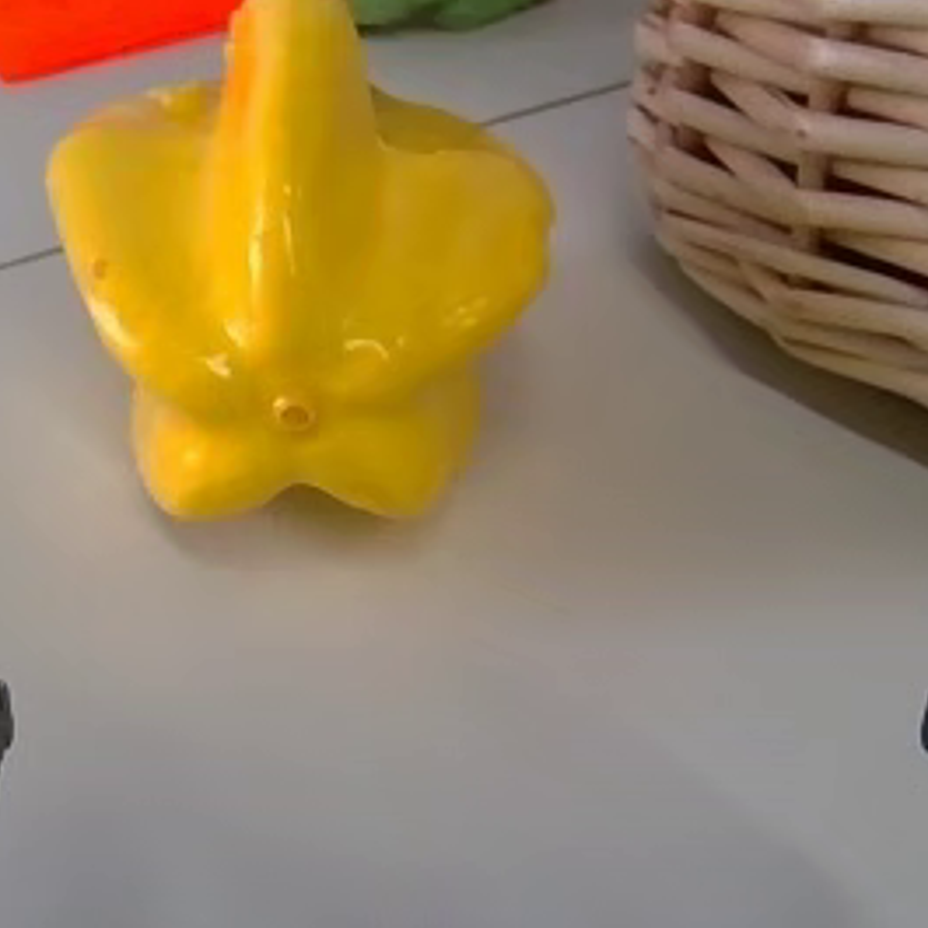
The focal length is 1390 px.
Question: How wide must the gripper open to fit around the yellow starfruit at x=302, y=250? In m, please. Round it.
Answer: 0.07 meters

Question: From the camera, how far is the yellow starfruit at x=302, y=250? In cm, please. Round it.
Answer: 17 centimeters

